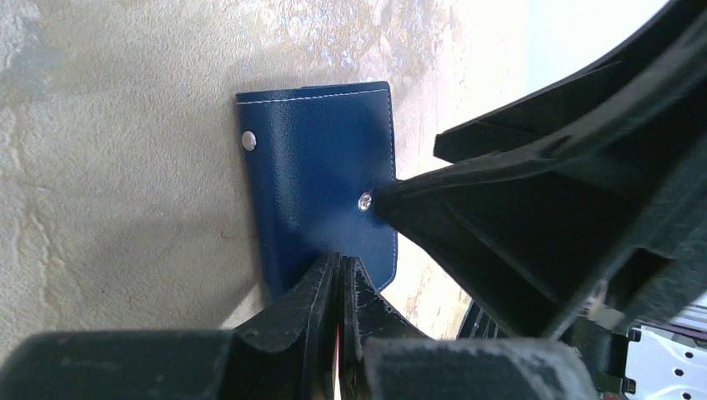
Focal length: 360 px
Input: What distance is point (32, 79) from the camera at?
Options: 21 millimetres | 165 millimetres | 82 millimetres | 41 millimetres
Output: 82 millimetres
Input: the depth at point (193, 263)?
Options: 121 millimetres | 66 millimetres
Output: 121 millimetres
Input: Depth of point (323, 37) from the viewer?
Options: 157 millimetres | 294 millimetres
Output: 157 millimetres
Input: Give the depth of point (313, 78) relative to the camera.
Options: 85 millimetres | 288 millimetres | 156 millimetres
Output: 156 millimetres
Input: Work out how far point (142, 240) is from the camera's viewpoint.
Options: 26 millimetres | 107 millimetres | 13 millimetres | 53 millimetres
Output: 107 millimetres
Input: what is distance of point (413, 133) to the camera
Options: 63 millimetres | 123 millimetres | 239 millimetres
Output: 239 millimetres
Input: From where this photo was taken, how far away is point (551, 37)?
Options: 279 millimetres | 170 millimetres | 755 millimetres | 459 millimetres
Output: 459 millimetres
Input: Work out how far point (551, 37) is from point (323, 37).
Options: 50 millimetres | 101 millimetres | 426 millimetres | 208 millimetres
Output: 426 millimetres
